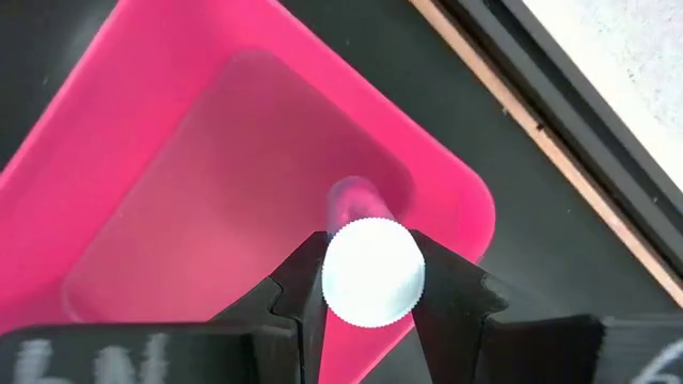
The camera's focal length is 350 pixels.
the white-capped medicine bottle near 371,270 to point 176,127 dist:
122 millimeters.
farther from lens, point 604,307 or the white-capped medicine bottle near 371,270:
Point 604,307.
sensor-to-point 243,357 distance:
35 millimeters.
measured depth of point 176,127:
157 millimeters.
